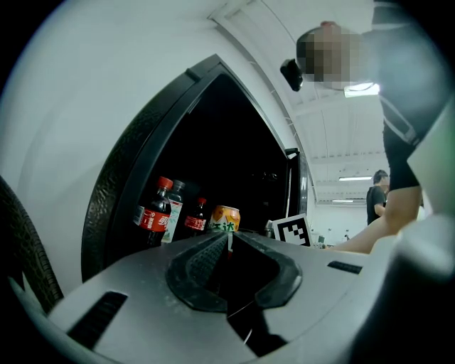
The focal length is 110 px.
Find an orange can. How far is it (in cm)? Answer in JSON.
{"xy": [225, 218], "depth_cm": 20.1}
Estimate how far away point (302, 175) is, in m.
0.296
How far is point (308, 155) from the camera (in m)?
2.522
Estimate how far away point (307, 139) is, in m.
2.197
